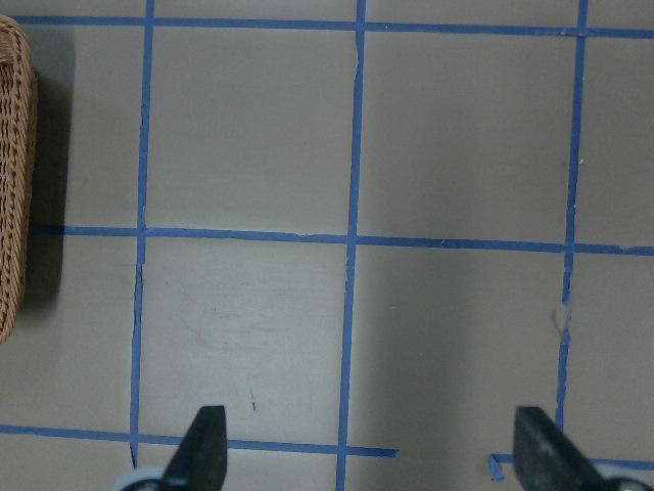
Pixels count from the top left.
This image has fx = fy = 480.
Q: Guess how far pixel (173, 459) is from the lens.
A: 12.3 cm
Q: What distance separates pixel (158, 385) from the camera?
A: 54.3 cm
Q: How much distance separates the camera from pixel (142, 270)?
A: 53.8 cm
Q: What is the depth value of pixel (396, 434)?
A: 53.6 cm
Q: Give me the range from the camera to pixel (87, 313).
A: 54.2 cm
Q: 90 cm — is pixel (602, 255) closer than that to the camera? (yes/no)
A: Yes
